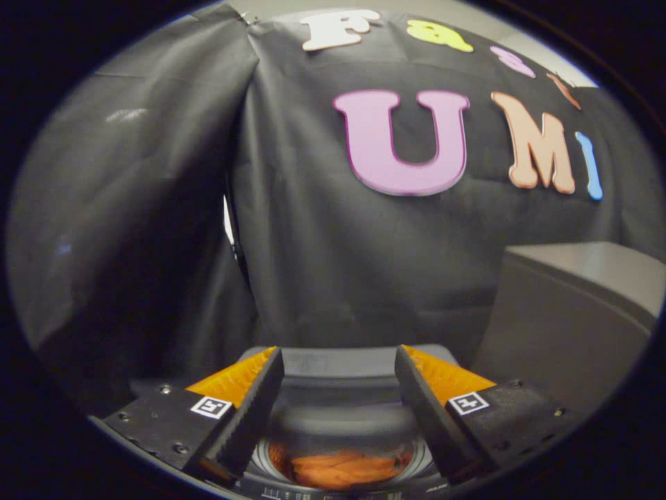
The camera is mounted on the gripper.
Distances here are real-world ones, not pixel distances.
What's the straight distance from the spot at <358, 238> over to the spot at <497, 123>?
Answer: The spot at <358, 238> and the spot at <497, 123> sit about 19.3 in from each other.
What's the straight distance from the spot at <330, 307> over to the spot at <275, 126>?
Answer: The spot at <330, 307> and the spot at <275, 126> sit about 21.2 in from each other.
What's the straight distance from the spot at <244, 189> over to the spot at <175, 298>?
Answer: The spot at <244, 189> and the spot at <175, 298> sit about 10.7 in from each other.
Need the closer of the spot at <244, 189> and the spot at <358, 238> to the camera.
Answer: From the camera's viewpoint, the closer of the spot at <244, 189> and the spot at <358, 238> is the spot at <244, 189>.
